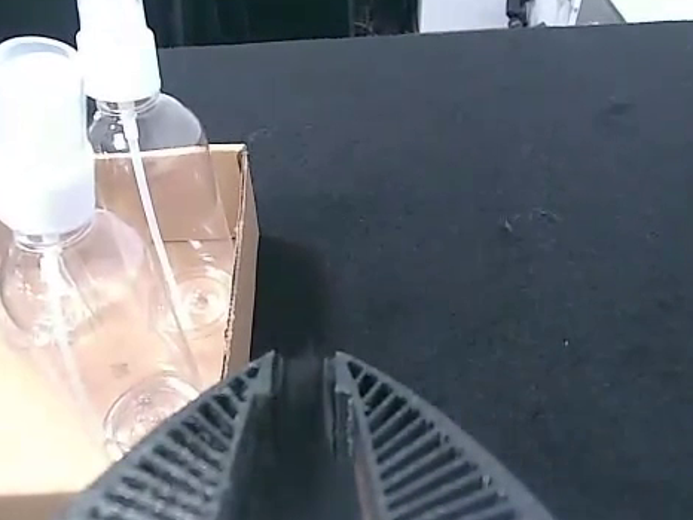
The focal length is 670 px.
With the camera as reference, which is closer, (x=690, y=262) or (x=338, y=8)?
(x=690, y=262)

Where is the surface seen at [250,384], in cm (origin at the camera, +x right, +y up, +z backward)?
(-1.7, -2.2, -11.8)

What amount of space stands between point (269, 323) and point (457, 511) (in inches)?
7.10

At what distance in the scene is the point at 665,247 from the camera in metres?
0.28

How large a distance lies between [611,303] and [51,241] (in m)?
0.20

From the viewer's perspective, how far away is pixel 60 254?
17.1 centimetres

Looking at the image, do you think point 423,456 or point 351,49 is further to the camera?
point 351,49

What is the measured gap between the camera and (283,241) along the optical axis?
29.5 centimetres

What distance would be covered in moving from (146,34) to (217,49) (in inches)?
8.62

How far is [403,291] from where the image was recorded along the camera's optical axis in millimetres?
272

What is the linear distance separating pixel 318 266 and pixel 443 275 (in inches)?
2.06

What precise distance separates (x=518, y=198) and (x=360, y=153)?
0.262ft

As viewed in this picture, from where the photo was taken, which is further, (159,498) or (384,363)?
(384,363)

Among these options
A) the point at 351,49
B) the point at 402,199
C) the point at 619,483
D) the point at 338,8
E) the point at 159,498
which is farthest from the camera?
the point at 338,8

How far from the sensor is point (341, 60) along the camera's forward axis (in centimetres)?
38.9

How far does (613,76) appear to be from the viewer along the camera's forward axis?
362 mm

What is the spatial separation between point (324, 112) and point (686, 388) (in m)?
0.22

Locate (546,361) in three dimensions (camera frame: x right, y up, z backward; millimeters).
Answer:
(73, -37, -246)

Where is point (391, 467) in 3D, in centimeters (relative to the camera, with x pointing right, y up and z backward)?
(0.7, -3.1, -10.0)

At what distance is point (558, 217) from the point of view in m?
0.29

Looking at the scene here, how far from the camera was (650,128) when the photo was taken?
0.33m

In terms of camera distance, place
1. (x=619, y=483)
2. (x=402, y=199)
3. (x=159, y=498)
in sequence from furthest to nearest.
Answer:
(x=402, y=199) → (x=619, y=483) → (x=159, y=498)

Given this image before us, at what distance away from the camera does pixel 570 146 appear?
32.6 centimetres
